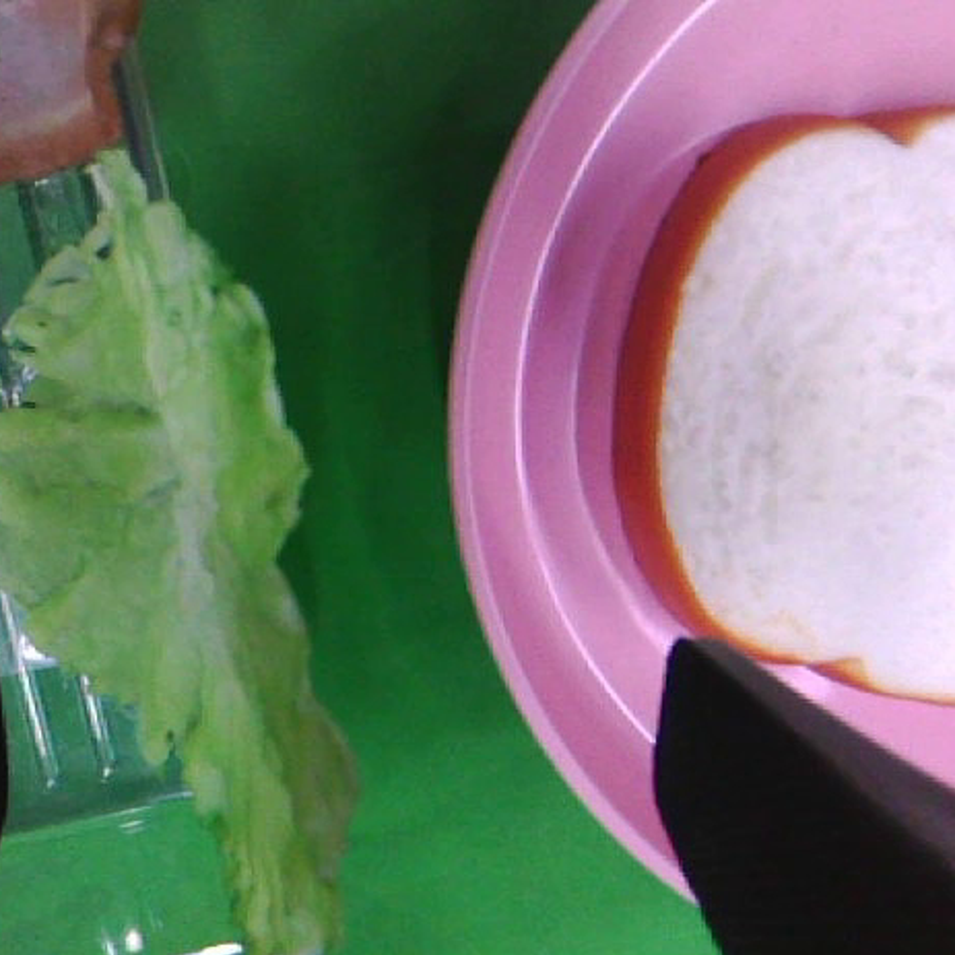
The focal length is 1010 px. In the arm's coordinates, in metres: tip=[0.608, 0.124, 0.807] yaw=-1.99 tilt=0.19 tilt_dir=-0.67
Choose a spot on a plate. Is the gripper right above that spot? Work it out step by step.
Plate: at (654, 77)
Where the gripper would land: (301, 546)
Error right in the picture ≈ 0.057 m
Error up in the picture ≈ 0.084 m
Picture right, in the arm's axes = (cos(yaw), sin(yaw)) = (cos(-1.99), sin(-1.99)) = (-0.407, -0.913)
Picture up, in the arm's axes = (-sin(yaw), cos(yaw)) = (0.913, -0.407)
Move = error right × picture right + error up × picture up = 0.057 × (-0.407, -0.913) + 0.084 × (0.913, -0.407) = (0.053, -0.086) m
New position = tip + move = (0.608, 0.124) + (0.053, -0.086) = (0.661, 0.038) m
Distance to move = √(0.053² + (-0.086)²) = 0.101 m
Lined up (within 0.02 m)? 0.101 ≥ 0.02, so no
